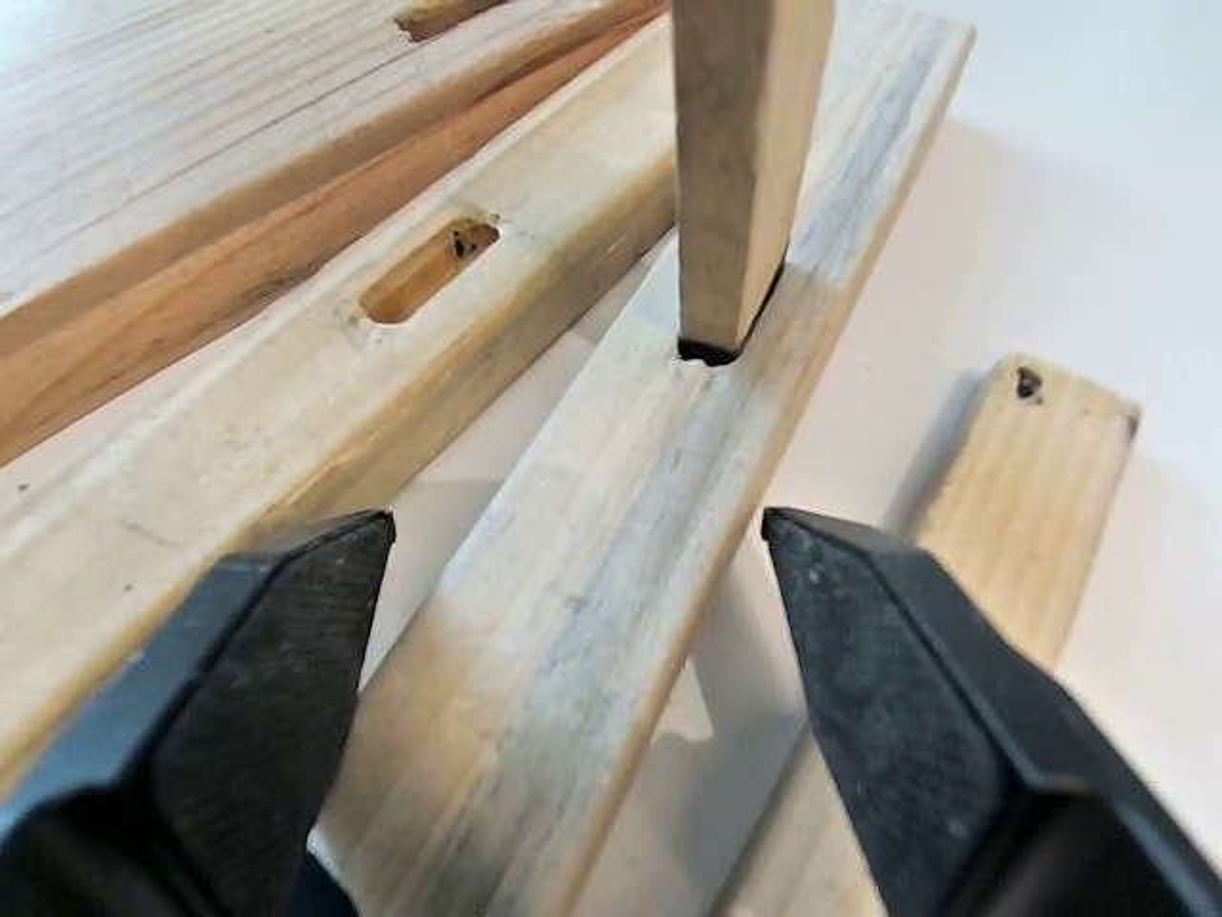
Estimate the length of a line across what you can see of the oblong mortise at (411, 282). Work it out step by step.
Physical size ~ 3.4 cm
Opposite edges: (370, 318), (483, 221)
Size in the image = sqrt((483 - 370)**2 + (318 - 221)**2) = 149 px
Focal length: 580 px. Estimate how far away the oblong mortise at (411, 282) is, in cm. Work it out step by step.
Distance = focal length * physical size / size in the image = 580 * 3.4 / 149 = 13.2 cm
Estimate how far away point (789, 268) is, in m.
0.119
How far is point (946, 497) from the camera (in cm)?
11.5
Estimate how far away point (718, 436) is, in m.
0.102
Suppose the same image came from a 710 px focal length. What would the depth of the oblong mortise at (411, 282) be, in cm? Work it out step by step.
Distance = focal length * physical size / size in the image = 710 * 3.4 / 149 = 16.2 cm
